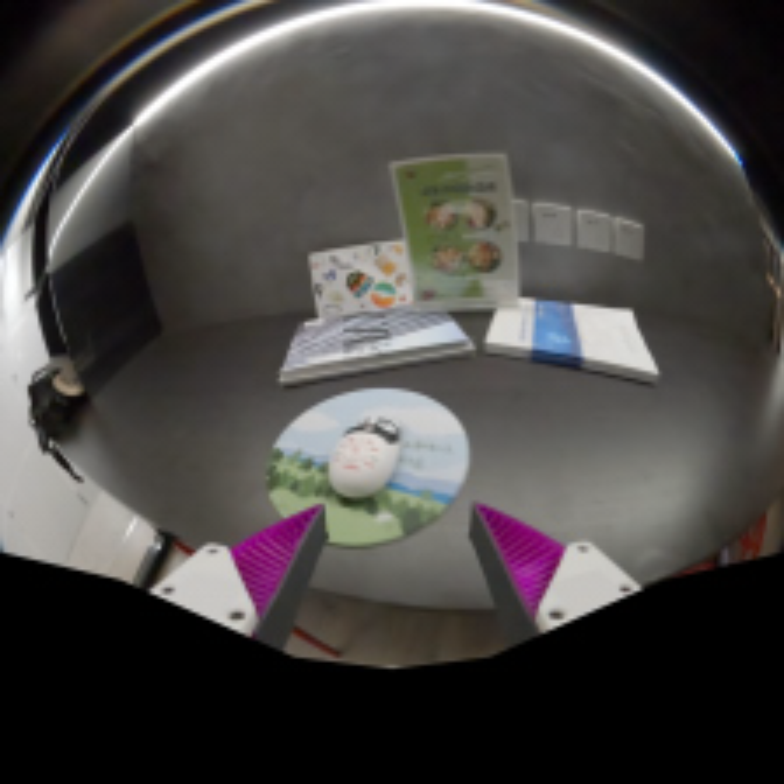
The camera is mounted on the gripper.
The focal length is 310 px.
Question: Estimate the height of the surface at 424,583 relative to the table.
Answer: 0.000 m

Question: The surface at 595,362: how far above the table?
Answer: 0.016 m

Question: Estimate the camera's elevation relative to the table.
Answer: 0.238 m

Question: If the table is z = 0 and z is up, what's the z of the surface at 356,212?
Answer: 0.226 m

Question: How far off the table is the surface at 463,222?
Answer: 0.192 m

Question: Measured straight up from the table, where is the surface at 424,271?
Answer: 0.097 m

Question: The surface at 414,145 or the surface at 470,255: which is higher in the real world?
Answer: the surface at 414,145

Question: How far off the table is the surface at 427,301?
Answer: 0.032 m

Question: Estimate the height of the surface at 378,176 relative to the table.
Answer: 0.304 m

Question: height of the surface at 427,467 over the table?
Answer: 0.000 m

